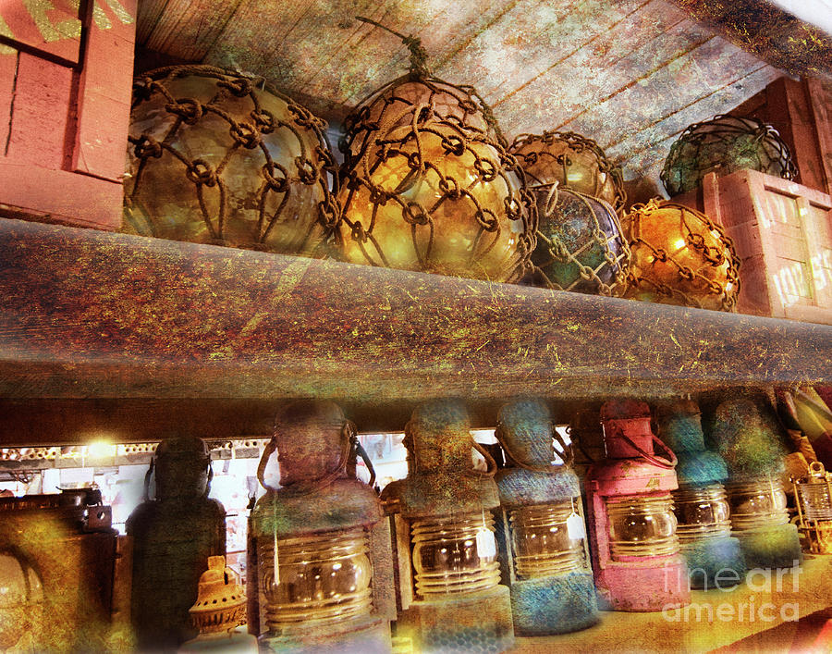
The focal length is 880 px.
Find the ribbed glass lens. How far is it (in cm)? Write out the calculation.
Position in the image: (316, 577)
Edge pixels: (261, 587), (371, 567)
Span in the image = sqrt((371 - 261)**2 + (587 - 567)**2) = 112 px
Real span ~ 15.8 cm
Depth = focal length * real span / span in the image = 880 * 15.8 / 112 = 124.1 cm
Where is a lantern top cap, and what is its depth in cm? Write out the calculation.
Position in the image: (440, 417)
Edge pixels: (410, 419), (469, 416)
Span in the image = sqrt((469 - 410)**2 + (419 - 416)**2) = 59 px
Real span ~ 9.6 cm
Depth = focal length * real span / span in the image = 880 * 9.6 / 59 = 143.2 cm
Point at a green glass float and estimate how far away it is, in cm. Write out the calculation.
Position in the image: (725, 152)
Edge pixels: (665, 162), (785, 143)
Span in the image = sqrt((785 - 665)**2 + (162 - 143)**2) = 121 px
Real span ~ 31.6 cm
Depth = focal length * real span / span in the image = 880 * 31.6 / 121 = 229.8 cm
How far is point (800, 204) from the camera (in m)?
2.244
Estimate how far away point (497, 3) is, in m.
1.796
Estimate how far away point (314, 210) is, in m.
1.381
